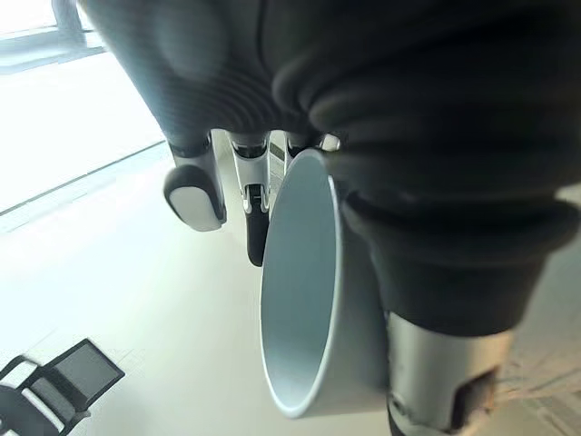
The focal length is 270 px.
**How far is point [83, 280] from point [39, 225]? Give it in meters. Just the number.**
0.644

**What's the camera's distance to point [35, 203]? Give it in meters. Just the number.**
1.851

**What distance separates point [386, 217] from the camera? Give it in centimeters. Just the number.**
6.1

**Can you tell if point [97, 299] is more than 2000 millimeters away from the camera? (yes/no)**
No

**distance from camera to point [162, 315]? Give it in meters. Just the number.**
1.292

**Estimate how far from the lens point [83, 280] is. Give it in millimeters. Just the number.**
1452

